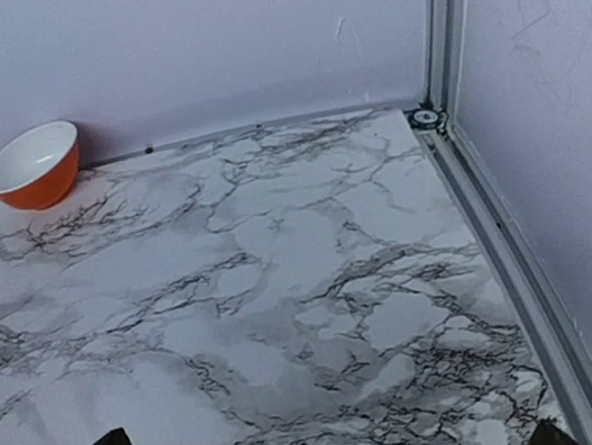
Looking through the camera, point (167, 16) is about 410 mm away.
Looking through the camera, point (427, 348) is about 275 mm away.
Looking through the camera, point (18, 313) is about 341 mm away.
